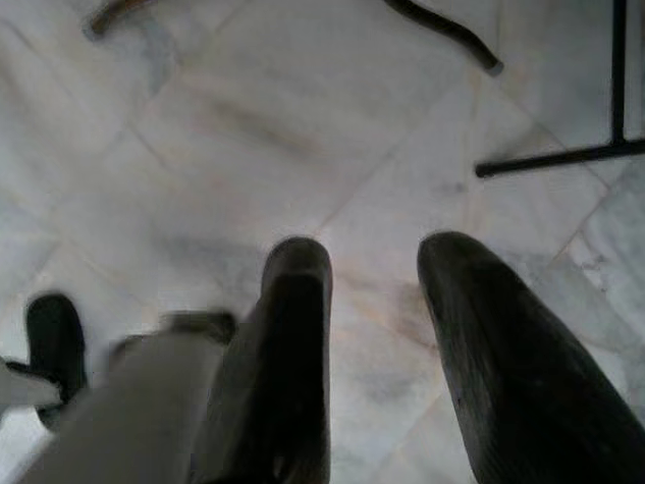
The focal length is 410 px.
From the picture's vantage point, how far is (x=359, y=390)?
0.624 meters

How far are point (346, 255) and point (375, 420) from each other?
0.254m

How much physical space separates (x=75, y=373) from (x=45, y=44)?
47.3 centimetres

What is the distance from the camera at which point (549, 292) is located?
0.654 metres

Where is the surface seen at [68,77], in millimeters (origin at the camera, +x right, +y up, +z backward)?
(-371, 240, -595)

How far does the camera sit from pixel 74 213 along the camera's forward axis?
23.32 inches

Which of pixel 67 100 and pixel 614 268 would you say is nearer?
pixel 67 100

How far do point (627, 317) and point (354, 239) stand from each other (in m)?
0.465

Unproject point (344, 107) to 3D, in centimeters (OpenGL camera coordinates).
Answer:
(3.4, 20.6, -62.8)

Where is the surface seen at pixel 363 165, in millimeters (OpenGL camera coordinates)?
(62, 116, -627)

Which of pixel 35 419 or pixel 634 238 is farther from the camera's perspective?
pixel 634 238

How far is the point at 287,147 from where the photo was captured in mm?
619

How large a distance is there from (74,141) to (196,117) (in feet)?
0.583

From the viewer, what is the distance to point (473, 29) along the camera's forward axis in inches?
25.54

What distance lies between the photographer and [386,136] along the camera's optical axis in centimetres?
63.2

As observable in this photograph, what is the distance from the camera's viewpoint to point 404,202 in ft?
2.069

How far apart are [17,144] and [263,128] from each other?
1.158 feet

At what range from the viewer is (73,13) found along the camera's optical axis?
0.596m

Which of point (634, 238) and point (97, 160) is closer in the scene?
point (97, 160)

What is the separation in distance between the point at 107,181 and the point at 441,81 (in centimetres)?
53.0

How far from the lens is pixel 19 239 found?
0.585 metres
